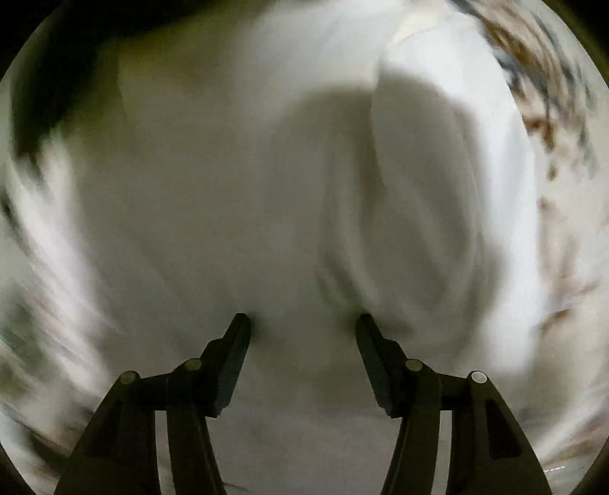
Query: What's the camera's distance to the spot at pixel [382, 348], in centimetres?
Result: That's 9.0 centimetres.
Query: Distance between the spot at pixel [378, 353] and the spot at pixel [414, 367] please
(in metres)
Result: It comes to 0.019 metres.
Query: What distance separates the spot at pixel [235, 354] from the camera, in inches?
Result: Close to 4.0 inches.
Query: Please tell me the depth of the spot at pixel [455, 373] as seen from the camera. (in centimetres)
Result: That's 11.9 centimetres.
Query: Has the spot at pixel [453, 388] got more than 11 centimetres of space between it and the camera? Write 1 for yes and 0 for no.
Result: 0
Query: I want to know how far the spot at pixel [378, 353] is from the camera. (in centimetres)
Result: It's 8.8 centimetres away.
